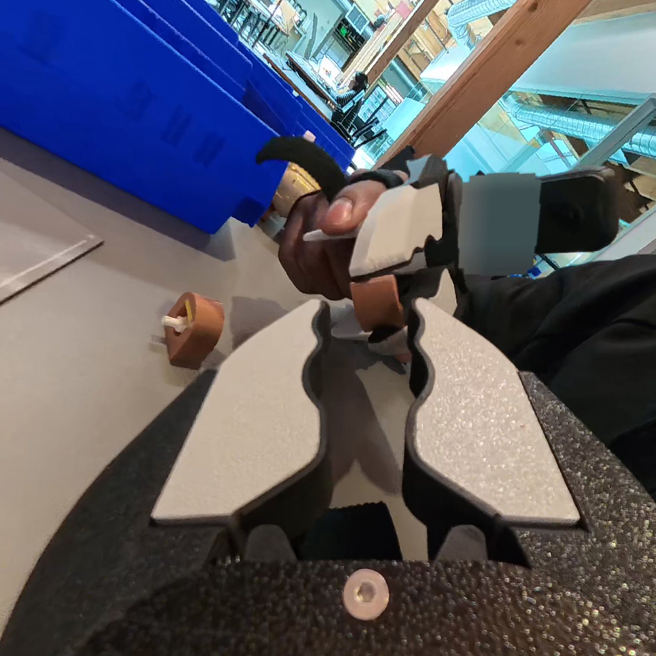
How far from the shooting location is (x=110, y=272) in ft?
0.754

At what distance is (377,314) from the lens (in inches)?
5.39

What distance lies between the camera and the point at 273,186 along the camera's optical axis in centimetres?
30.5

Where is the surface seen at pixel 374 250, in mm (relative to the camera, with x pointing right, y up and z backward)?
(17, 28, -136)

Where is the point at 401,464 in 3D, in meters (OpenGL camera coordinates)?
(0.059, -0.108, -0.292)

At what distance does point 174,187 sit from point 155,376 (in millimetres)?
160

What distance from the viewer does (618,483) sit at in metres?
0.061

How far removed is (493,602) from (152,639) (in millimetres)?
42

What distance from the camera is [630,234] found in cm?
201.5

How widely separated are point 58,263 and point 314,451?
196mm

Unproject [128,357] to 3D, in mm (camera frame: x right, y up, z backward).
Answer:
(-96, -15, -199)

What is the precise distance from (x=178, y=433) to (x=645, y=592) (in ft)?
0.268

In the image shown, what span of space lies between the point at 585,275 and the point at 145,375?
42.4 cm

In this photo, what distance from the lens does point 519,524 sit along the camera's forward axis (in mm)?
57

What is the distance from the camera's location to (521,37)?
56.01 inches

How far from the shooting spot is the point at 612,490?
60 mm

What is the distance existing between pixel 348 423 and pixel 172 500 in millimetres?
224

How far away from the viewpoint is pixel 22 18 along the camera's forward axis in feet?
0.705
